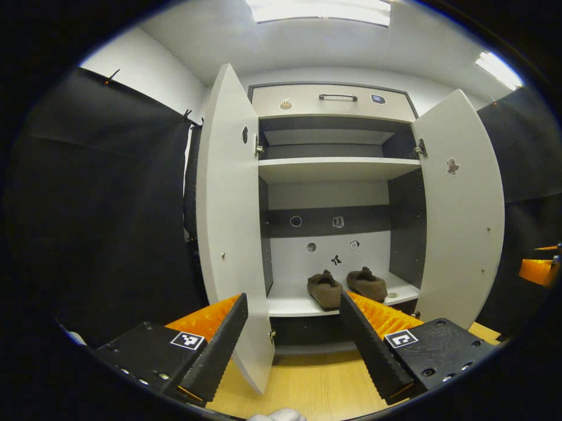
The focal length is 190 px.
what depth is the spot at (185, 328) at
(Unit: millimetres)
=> That's 79 millimetres.
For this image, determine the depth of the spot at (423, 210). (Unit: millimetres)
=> Roughly 424 millimetres from the viewpoint.
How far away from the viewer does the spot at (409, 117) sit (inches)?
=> The camera is 16.0 inches from the spot at (409, 117).
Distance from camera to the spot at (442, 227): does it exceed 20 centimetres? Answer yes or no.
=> Yes.
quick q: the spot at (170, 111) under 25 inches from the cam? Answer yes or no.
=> No.
